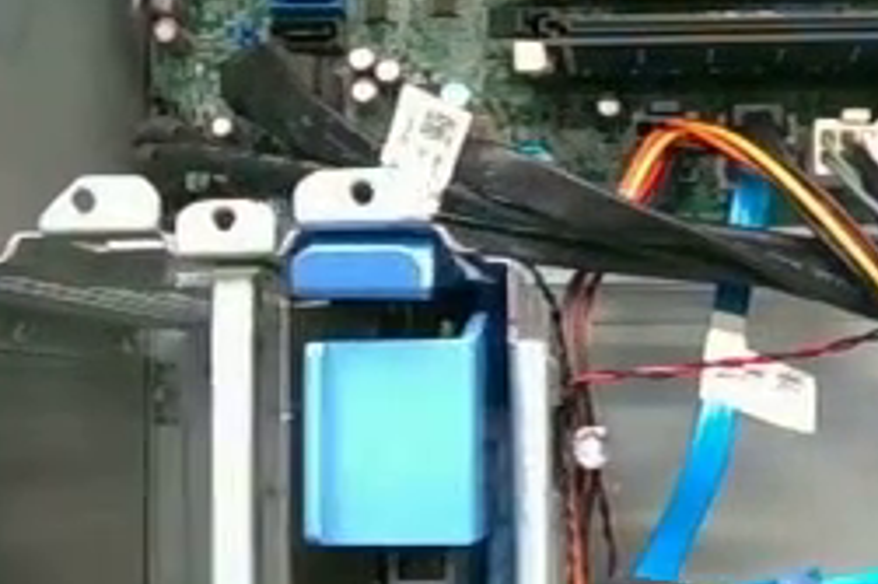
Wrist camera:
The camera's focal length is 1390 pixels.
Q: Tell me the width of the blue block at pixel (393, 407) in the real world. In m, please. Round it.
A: That'd be about 0.02 m.
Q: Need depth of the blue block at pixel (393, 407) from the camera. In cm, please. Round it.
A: The depth is 18 cm.
